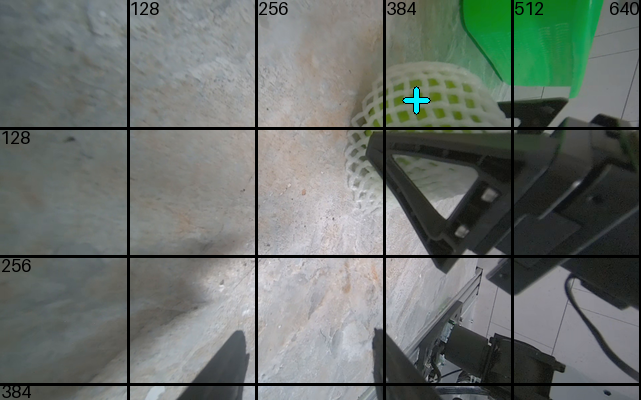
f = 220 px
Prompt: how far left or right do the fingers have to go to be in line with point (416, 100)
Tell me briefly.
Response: About 6.3cm right, I think.

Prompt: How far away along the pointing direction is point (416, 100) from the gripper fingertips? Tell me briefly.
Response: 8.6cm more.

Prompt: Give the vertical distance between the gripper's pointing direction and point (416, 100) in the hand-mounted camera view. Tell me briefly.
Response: You need 8.3cm up.

